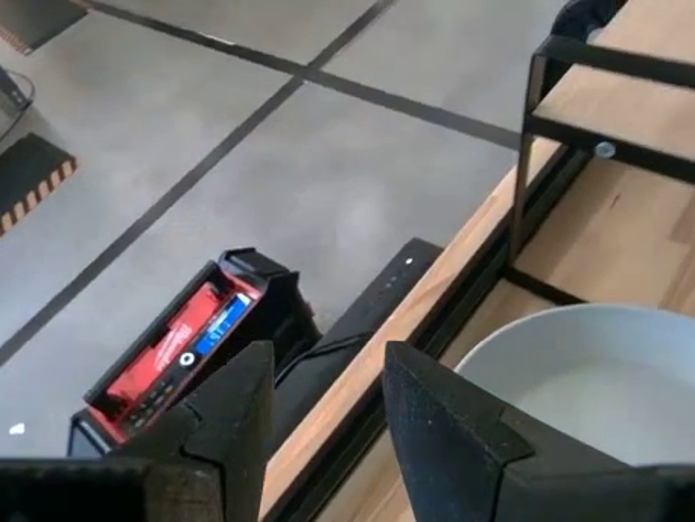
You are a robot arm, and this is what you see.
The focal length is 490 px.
Operator: Which way and how far, horizontally and vertically, to line the fingers up with the white plate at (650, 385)? Use a full sentence.
Robot: To face the white plate head-on, the hand should translate 192 millimeters to the right and 96 millimeters down.
Operator: Looking down the gripper's axis, how far ahead of the tips is the white plate? Use a full sentence.
Robot: Looking down the gripper's axis, the fingertips are behind the white plate by 142 millimeters.
